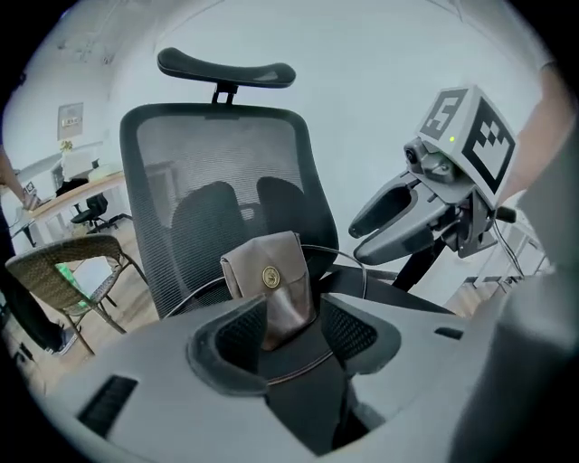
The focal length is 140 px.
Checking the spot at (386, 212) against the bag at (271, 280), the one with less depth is the spot at (386, 212).
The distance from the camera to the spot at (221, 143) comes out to 0.262 m.
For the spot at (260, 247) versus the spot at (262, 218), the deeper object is the spot at (262, 218).
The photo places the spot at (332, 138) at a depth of 0.567 m.
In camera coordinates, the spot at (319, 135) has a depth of 0.573 m.
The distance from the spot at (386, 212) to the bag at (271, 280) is 0.208 m.
